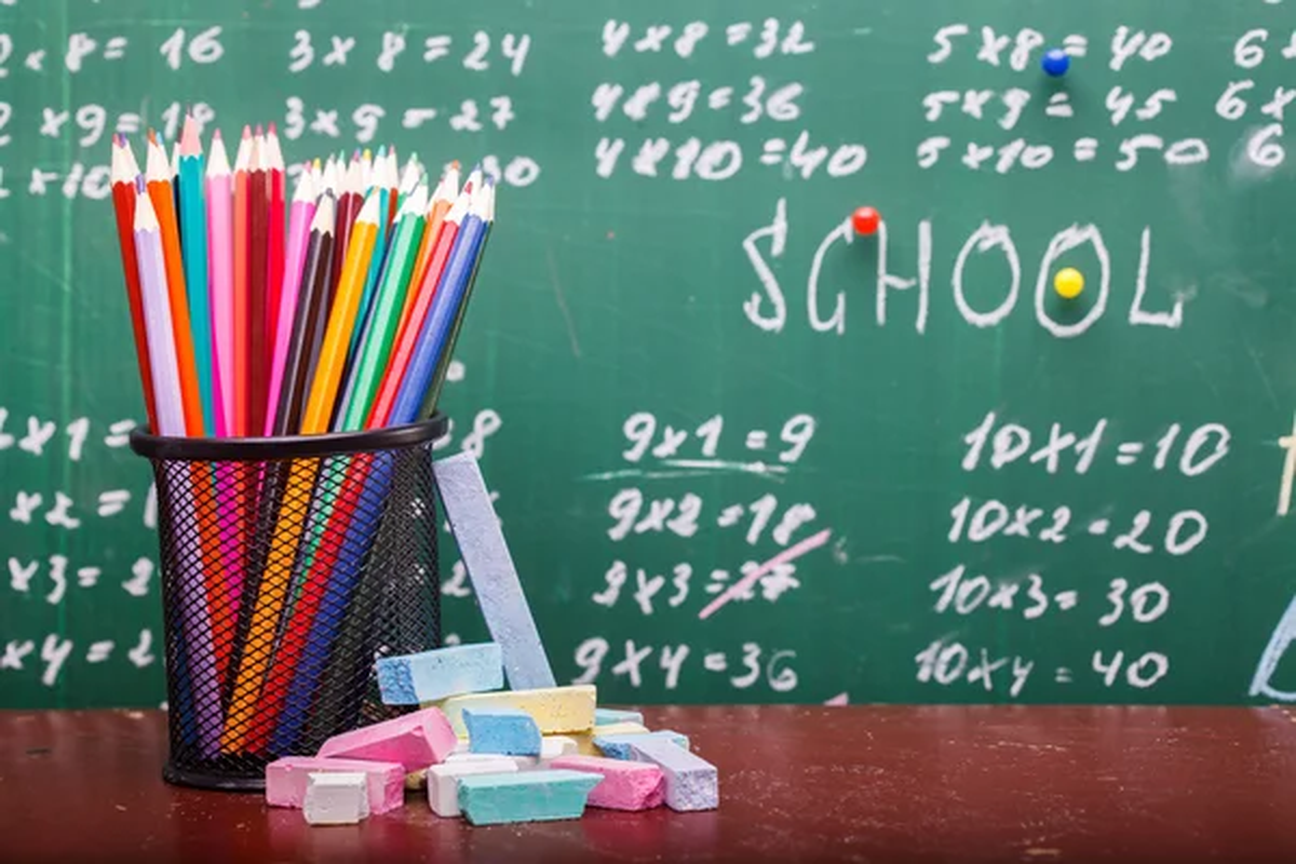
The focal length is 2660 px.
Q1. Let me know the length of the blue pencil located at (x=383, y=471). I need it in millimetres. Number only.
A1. 176

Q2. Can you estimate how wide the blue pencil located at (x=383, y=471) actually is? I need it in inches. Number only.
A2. 0.3

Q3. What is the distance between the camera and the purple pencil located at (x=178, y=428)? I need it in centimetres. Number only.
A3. 77.4

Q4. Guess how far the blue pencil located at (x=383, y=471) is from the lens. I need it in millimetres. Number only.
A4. 776

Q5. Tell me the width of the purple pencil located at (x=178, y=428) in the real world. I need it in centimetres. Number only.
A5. 0.6

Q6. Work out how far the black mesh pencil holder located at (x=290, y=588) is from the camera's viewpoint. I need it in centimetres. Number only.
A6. 76.5

